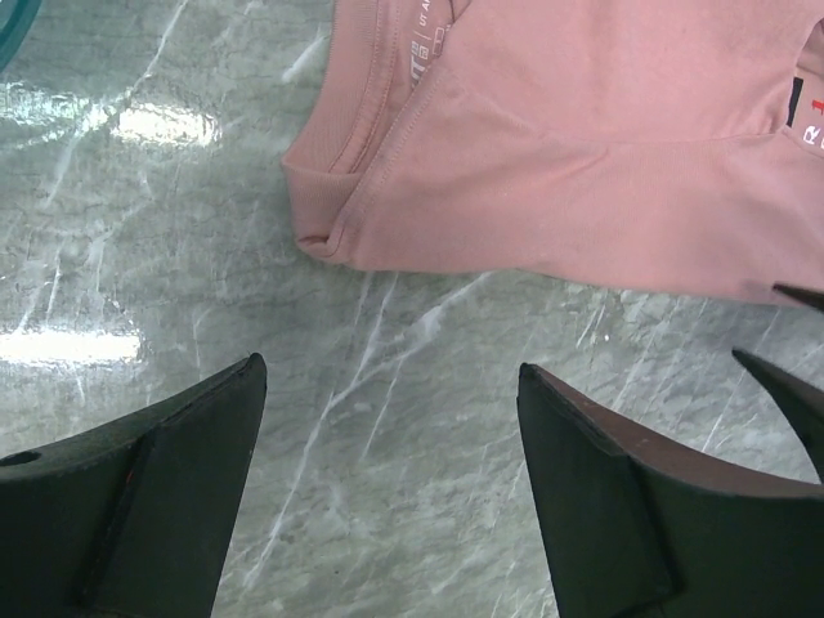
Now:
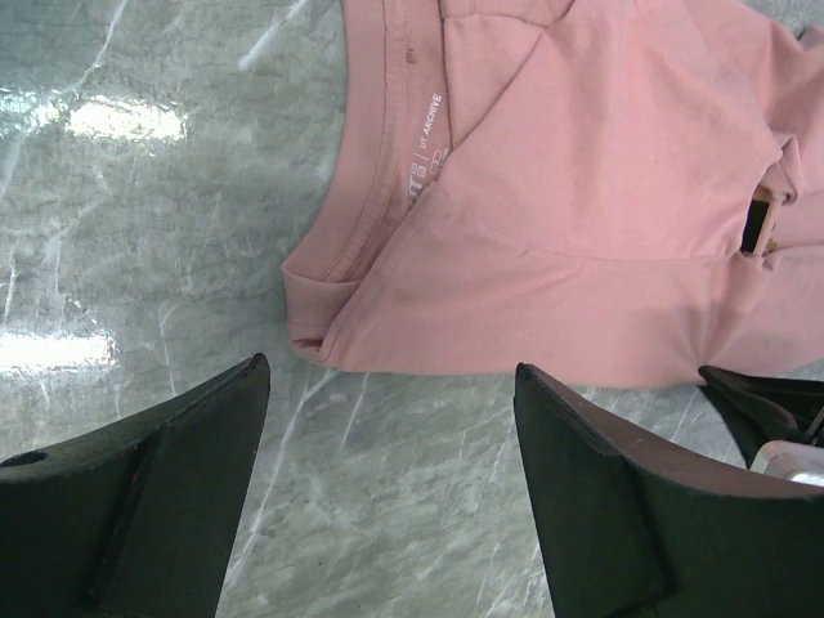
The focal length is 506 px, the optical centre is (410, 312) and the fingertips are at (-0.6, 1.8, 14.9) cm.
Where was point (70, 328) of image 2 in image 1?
[107, 328]
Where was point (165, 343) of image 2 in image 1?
[197, 345]
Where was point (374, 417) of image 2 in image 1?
[396, 428]
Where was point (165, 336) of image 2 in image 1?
[197, 339]
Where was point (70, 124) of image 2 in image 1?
[119, 130]
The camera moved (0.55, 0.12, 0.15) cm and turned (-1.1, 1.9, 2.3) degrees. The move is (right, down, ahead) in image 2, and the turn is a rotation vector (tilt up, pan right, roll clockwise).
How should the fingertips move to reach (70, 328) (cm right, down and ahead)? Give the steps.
In image 1: (107, 328)
Lens distortion: small, but the shift is too small to rely on once the turn is undone
Estimated depth: about 20.0 cm
Right of the camera: about -13.6 cm
Down from the camera: about 0.7 cm
Offset = (right, down, depth) - fingertips = (-13.6, 0.7, 20.0) - (-0.6, 1.8, 14.9) = (-13.0, -1.1, 5.1) cm
If I closed now, would that point be between the fingertips? no
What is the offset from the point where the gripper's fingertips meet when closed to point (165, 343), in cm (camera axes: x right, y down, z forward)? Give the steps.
In image 1: (197, 345)
Lens distortion: small
Without the rotation = (197, 345) rotated by (1.1, -1.9, -2.3) degrees = (179, 345)
Disparity in x = 179 - 165 = 14 px
Pixels from centre = 179 - 410 = -231 px
Depth = (focal length * move right - pixels from centre * move ahead) / disparity = (506 * 0.55 - (-231) * 0.15) / 14 = (278.3 - (-34.65)) / 14 = 312.95 / 14 = 22.4 cm
Right of the camera = (x - centre x) * depth / focal length = (165 - 410) * 22.4 / 506 = -10.8 cm
Down from the camera = (y - centre y) * depth / focal length = (343 - 312) * 22.4 / 506 = 1.4 cm
Offset = (right, down, depth) - fingertips = (-10.8, 1.4, 22.4) - (-0.6, 1.8, 14.9) = (-10.2, -0.4, 7.5) cm
If I closed now, would that point be between the fingertips? no
